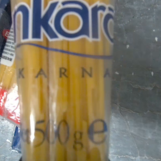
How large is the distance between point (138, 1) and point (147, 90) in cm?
14.8

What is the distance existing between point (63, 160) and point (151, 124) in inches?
8.98

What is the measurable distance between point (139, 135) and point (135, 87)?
73mm

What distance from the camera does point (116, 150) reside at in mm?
240

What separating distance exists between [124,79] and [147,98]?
0.05 meters

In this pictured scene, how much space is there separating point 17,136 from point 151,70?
0.24 m

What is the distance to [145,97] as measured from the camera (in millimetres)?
244

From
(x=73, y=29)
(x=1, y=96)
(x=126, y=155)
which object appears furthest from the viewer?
(x=126, y=155)

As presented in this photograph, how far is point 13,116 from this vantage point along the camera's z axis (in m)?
0.17

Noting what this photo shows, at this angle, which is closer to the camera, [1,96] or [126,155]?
[1,96]

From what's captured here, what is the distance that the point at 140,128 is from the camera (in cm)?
24.3

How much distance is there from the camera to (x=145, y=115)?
0.799 feet

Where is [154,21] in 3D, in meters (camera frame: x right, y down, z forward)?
(0.128, -0.098, 0.247)

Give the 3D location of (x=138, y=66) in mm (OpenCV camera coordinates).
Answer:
(97, -23, 244)

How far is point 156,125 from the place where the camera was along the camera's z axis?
244mm

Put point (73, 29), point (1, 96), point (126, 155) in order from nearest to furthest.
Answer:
point (73, 29) → point (1, 96) → point (126, 155)

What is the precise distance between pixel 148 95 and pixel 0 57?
0.24 meters

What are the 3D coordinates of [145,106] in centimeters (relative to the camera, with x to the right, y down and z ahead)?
(10.7, 4.0, 24.4)

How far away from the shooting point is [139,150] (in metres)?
0.24

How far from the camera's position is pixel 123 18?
0.24 m

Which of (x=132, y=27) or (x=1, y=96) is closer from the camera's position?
(x=1, y=96)

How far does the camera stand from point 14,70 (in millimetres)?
168

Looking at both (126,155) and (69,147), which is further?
(126,155)
